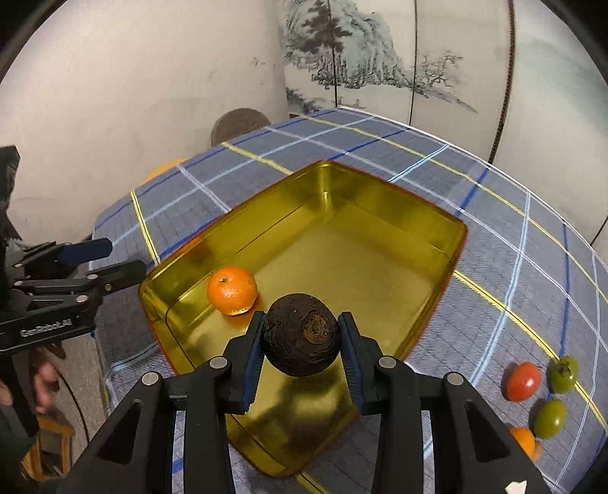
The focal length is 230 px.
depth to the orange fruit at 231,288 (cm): 16.8
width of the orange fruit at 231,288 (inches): 1.6
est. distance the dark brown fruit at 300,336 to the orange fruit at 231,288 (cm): 9.0
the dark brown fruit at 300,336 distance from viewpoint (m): 0.096
